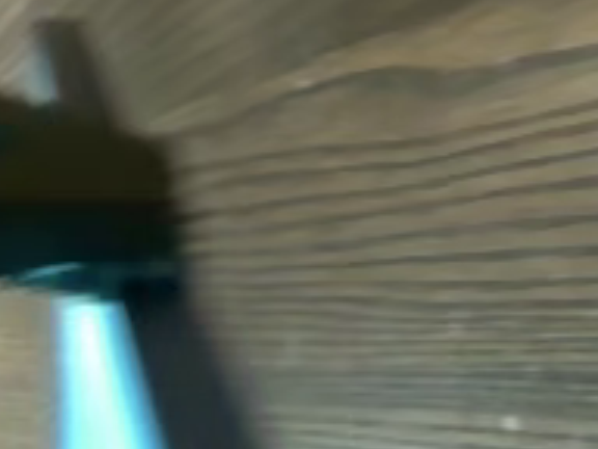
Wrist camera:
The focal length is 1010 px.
1. please estimate depth for the surface at <300, 251>
Use millimetres. No need to be exact. Return JSON.
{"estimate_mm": 250}
2. What depth would a depth sensor at the camera report for the surface at <422, 29>, in millimetres? No need to be exact. Return JSON.
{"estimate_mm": 207}
3. Does the surface at <116, 67> or the surface at <468, 391> sit farther from the camera? Return JSON.
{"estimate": "surface at <116, 67>"}
4. For this image, determine the depth of the surface at <415, 431>. Use millimetres. No need to be exact. Return JSON.
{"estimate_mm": 235}
5. What's the z-distance of the surface at <179, 17> from the camera, in millimetres? No need to be exact. Return JSON.
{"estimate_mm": 262}
6. what depth is the surface at <291, 294> at
Use millimetres. No need to be exact. Return JSON.
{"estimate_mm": 255}
